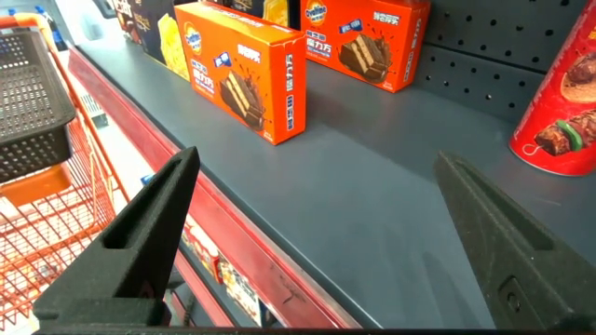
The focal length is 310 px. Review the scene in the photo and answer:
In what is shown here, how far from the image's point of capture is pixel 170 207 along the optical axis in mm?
95

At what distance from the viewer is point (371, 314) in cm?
20.2

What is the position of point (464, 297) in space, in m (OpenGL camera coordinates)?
(0.115, -0.089, -0.209)

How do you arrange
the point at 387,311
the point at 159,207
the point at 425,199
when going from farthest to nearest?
the point at 425,199 → the point at 387,311 → the point at 159,207

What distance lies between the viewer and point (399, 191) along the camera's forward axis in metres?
0.280

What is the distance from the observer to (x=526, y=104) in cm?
35.7

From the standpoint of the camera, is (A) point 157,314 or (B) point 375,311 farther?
(B) point 375,311

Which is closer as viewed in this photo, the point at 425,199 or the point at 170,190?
the point at 170,190

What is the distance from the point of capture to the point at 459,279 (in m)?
0.218

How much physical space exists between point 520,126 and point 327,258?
10.11 inches

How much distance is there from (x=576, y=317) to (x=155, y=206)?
10.6cm

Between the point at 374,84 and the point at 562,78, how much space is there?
0.214m

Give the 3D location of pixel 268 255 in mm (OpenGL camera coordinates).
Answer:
(-23, -72, -252)

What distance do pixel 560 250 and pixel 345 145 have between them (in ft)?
0.829

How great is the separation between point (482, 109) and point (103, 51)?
2.017ft

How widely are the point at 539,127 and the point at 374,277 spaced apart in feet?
0.759

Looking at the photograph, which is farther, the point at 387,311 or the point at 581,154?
the point at 581,154

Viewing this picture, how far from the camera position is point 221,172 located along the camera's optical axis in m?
0.301

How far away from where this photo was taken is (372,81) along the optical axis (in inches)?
17.33

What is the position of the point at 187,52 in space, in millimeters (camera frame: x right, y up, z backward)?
(-141, 149, -393)

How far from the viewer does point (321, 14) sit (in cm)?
46.1

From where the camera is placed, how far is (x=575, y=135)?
27.9 cm

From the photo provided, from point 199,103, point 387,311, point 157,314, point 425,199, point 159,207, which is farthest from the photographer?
point 199,103
